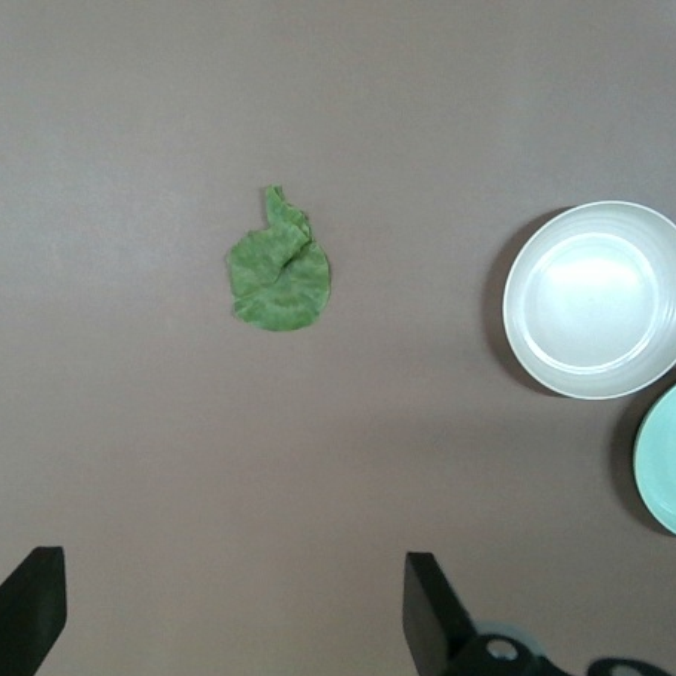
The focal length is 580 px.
The gripper's remaining advance to be level with the wrinkled green lettuce is 43.1 centimeters.
Lining up the fingers on the wrinkled green lettuce means moving them 1.6 centimeters to the right and 12.1 centimeters up.
